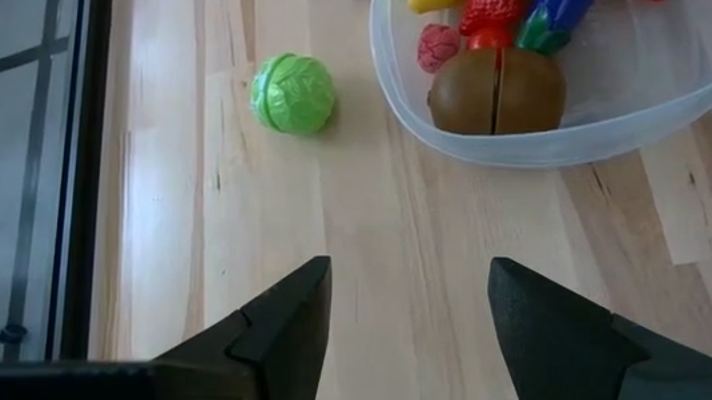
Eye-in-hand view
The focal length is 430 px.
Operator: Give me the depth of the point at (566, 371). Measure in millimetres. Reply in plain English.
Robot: In this image, the depth of the point at (566, 371) is roughly 70 millimetres.
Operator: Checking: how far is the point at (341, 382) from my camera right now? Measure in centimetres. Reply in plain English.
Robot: The point at (341, 382) lies at roughly 23.7 centimetres from the camera.
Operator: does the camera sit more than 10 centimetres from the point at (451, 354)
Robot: Yep
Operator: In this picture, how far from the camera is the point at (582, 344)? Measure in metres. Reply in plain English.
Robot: The point at (582, 344) appears at a camera distance of 0.065 metres.
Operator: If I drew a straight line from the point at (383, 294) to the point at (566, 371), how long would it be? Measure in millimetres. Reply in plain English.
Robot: Measured in 3D, the distance from the point at (383, 294) to the point at (566, 371) is 174 millimetres.
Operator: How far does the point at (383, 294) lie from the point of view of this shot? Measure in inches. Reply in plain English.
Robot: Relative to the camera, the point at (383, 294) sits at a depth of 9.5 inches.
